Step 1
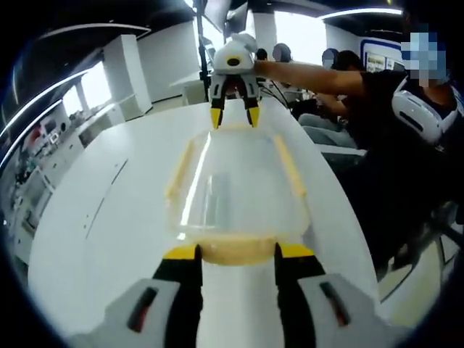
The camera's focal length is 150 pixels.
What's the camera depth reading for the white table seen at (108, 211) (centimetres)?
26.9 cm
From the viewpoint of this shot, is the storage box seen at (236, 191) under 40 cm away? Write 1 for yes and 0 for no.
1
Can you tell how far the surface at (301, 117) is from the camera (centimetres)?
103.8 cm
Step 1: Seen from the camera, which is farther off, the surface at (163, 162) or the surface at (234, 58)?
The surface at (163, 162)
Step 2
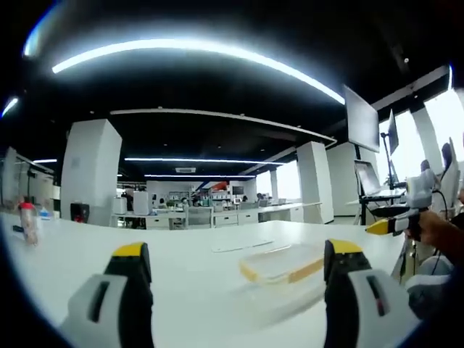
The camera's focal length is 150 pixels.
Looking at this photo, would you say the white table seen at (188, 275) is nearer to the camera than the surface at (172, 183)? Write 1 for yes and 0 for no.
1
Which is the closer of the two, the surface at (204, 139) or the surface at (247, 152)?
The surface at (204, 139)
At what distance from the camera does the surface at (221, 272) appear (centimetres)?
39.5 cm
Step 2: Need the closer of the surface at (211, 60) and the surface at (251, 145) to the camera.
The surface at (211, 60)
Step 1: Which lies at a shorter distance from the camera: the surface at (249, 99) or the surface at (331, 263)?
The surface at (331, 263)
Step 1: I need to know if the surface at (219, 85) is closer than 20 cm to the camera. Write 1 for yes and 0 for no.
0
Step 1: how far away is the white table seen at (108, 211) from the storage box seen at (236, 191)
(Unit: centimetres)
31.7 cm
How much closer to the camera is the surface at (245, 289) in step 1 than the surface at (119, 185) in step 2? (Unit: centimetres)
497.9 cm
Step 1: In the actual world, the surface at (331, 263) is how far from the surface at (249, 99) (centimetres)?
31.5 cm
